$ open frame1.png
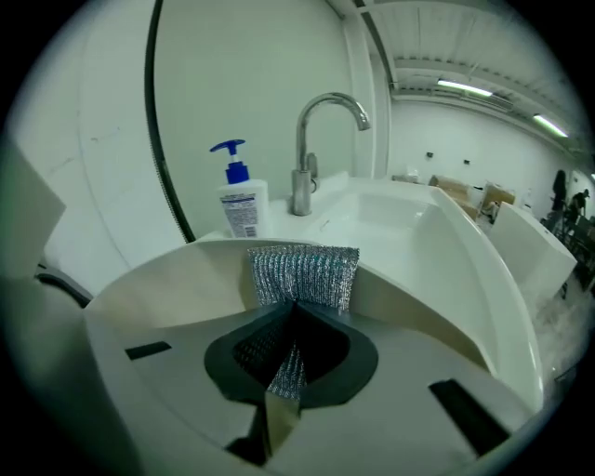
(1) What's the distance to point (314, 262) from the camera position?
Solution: 0.118 m
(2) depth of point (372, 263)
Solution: 0.364 m
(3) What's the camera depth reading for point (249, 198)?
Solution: 0.171 m
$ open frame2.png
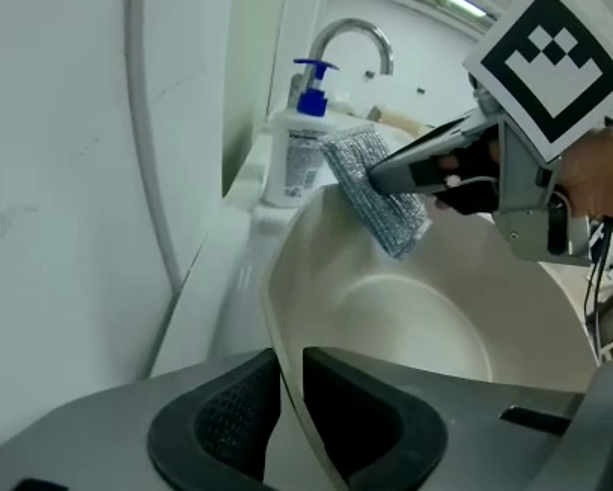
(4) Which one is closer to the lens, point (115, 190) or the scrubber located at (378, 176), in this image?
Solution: point (115, 190)
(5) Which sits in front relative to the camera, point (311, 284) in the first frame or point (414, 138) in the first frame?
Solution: point (311, 284) in the first frame
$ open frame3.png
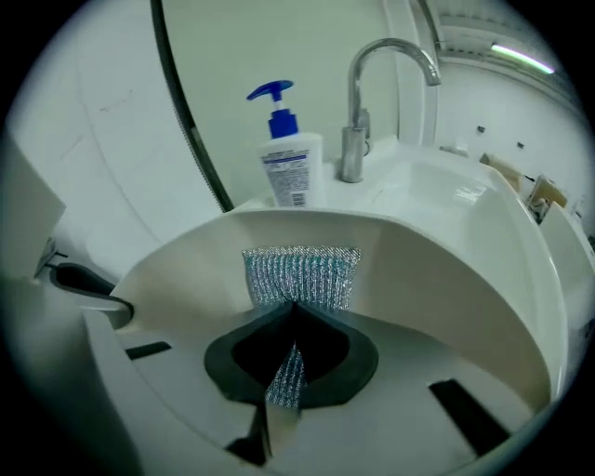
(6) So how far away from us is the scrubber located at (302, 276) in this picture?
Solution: 0.114 m
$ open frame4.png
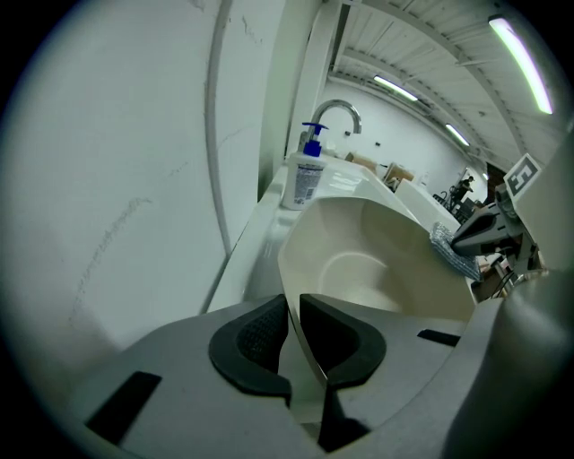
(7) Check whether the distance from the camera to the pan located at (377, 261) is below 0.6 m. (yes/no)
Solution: yes
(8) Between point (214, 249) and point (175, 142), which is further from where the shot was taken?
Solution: point (214, 249)
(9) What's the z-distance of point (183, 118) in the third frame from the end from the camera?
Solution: 0.095 m
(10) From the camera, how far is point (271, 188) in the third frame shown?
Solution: 0.169 m
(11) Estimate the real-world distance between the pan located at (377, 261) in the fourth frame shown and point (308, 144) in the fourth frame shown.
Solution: 0.249 m
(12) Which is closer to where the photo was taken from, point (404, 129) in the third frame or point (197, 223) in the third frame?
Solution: point (197, 223) in the third frame
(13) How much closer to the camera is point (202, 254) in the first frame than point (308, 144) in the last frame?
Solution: 0.085 m
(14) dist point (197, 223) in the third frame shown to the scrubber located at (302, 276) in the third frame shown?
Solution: 0.160 m
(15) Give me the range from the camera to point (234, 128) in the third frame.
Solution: 0.226 m
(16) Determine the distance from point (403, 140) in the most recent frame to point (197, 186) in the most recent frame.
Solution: 5.570 m
